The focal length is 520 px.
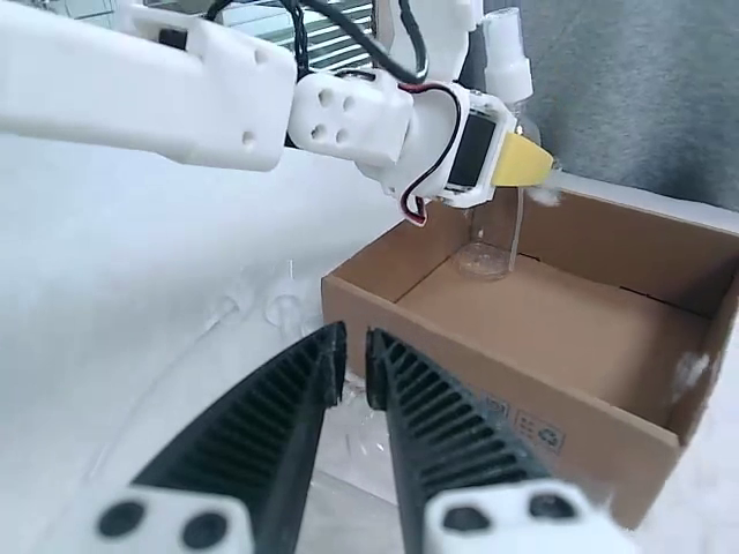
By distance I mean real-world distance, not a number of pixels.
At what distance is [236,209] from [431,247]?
19.4 cm

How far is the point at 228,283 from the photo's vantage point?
381 mm

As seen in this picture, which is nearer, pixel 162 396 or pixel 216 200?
pixel 162 396

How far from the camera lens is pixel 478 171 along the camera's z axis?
0.737 ft

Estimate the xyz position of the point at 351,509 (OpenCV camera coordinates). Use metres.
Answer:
(-0.013, 0.105, 0.235)

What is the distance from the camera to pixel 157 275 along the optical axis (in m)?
0.385

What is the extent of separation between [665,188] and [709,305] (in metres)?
0.192

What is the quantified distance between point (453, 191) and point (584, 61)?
326 millimetres

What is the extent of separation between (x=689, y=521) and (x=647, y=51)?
1.222 ft

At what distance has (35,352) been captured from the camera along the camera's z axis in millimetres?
315

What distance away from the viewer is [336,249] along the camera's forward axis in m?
0.422

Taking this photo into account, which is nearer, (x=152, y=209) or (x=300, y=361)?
(x=300, y=361)

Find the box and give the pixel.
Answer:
(520, 369)

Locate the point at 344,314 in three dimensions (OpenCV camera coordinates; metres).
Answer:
(-0.019, 0.020, 0.279)

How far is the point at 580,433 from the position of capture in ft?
0.719

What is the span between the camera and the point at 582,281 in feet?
1.240

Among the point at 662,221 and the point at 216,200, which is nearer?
the point at 662,221

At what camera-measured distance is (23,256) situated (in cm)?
39.2
